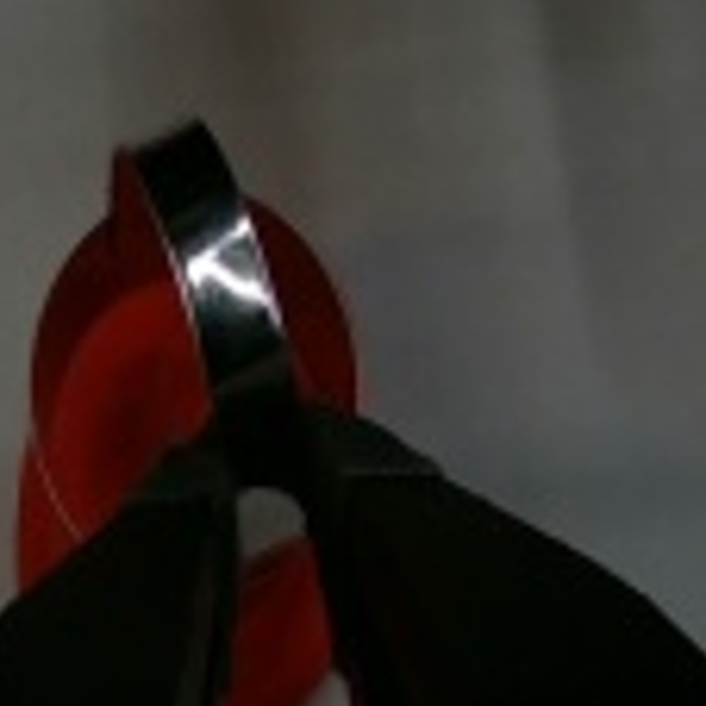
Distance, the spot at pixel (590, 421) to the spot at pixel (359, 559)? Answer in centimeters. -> 10.6 cm
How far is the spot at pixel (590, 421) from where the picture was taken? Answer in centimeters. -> 20.6 cm
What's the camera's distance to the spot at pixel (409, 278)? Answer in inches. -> 8.5 in
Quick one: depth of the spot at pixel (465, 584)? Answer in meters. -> 0.092 m
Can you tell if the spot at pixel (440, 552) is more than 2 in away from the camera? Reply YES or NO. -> YES
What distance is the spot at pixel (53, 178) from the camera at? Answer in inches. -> 8.9 in
